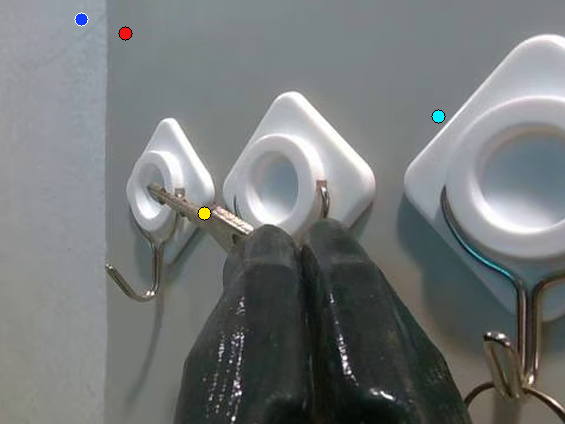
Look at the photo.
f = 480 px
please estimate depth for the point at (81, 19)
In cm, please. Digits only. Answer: 22.6
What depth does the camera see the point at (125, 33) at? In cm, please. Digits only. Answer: 19.7
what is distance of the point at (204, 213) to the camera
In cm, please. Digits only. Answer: 14.7
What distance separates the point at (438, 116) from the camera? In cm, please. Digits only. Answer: 10.5
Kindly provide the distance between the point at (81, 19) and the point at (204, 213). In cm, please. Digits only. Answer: 14.1
